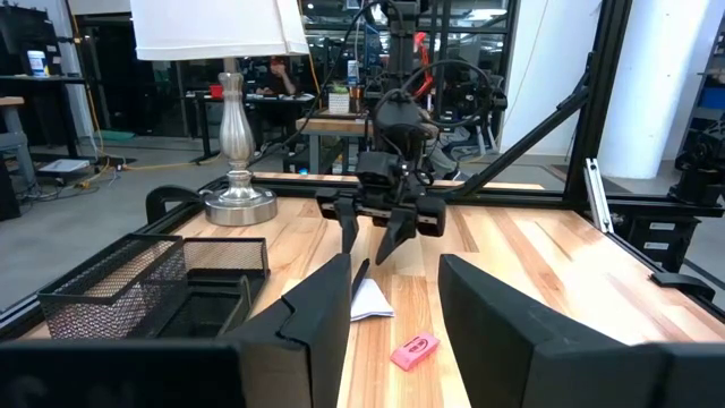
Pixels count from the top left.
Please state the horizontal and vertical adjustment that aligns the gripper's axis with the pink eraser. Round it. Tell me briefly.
Adjust 3 centimeters to the right and 19 centimeters down.
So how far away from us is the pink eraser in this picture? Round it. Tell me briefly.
Close to 34 centimeters.
